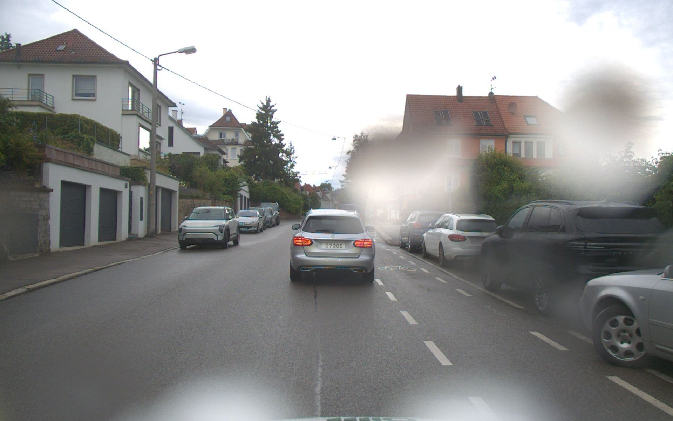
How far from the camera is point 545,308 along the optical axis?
28.0 feet

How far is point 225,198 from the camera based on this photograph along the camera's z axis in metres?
47.9

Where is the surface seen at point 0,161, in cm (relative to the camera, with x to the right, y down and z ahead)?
(-920, -117, 1524)

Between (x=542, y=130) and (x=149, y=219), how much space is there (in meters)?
41.7

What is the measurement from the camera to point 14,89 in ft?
131

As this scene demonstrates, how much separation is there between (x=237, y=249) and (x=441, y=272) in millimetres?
9303

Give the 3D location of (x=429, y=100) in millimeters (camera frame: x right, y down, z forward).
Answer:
(9198, -10643, 59393)

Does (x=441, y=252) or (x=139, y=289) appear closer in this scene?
(x=139, y=289)

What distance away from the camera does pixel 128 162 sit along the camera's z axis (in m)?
32.5

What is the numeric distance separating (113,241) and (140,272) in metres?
9.75

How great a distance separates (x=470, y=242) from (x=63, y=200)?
43.1ft

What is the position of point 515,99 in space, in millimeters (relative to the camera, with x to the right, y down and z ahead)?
(18404, -10826, 60005)

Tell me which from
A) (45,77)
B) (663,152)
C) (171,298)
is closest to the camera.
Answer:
(171,298)

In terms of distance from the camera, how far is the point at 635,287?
5594 millimetres

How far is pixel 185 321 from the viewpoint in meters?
7.72

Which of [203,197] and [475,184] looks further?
[203,197]

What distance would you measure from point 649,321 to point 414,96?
5591 cm

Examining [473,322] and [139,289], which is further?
[139,289]

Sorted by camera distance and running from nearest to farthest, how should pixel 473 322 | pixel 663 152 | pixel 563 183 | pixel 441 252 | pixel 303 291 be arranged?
1. pixel 473 322
2. pixel 303 291
3. pixel 663 152
4. pixel 441 252
5. pixel 563 183

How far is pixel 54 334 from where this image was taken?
23.9 ft

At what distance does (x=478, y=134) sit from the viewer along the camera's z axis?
55084 millimetres

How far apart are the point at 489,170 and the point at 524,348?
19.0 m

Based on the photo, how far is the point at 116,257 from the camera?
56.7 ft
